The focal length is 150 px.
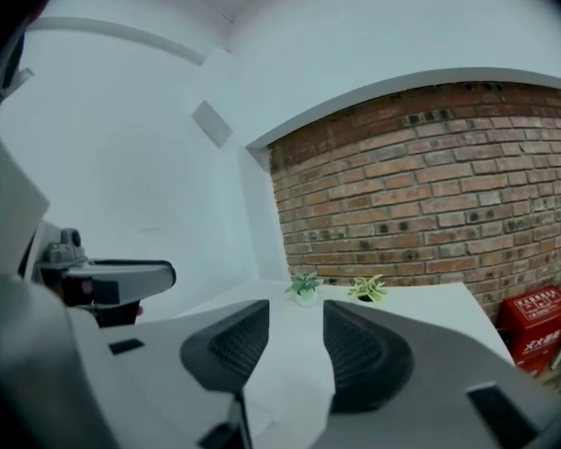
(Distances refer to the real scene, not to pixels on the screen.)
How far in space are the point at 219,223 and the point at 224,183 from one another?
21.3 cm

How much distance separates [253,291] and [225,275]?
0.736ft

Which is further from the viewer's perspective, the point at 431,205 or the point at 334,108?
the point at 334,108

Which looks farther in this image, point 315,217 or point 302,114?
point 315,217

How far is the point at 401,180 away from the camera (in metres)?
0.46

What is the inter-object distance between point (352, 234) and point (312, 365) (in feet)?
1.70

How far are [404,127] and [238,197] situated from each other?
30.73 inches

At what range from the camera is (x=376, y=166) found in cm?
51.0

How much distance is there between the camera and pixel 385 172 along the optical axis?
49.2 centimetres

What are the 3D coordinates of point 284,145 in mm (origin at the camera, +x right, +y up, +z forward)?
(16, 429, 761)

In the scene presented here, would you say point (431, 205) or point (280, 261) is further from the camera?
point (280, 261)

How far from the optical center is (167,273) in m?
0.12

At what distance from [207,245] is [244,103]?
757 millimetres

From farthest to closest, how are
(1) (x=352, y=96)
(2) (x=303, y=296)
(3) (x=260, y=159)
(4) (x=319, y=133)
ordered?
(3) (x=260, y=159)
(4) (x=319, y=133)
(1) (x=352, y=96)
(2) (x=303, y=296)

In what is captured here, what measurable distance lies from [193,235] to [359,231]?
71.6 cm

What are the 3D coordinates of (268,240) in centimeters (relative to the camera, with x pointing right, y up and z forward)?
(-6.2, -8.4, 77.0)

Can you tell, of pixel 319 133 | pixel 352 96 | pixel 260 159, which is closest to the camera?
pixel 352 96

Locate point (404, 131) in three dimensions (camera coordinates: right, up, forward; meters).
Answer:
(0.472, 0.371, 0.418)

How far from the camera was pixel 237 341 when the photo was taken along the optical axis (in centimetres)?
6.7

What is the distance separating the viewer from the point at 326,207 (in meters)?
0.66

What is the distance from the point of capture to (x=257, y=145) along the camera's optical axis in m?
0.74

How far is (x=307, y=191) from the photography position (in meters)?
0.71

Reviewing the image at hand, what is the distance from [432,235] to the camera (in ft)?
1.31
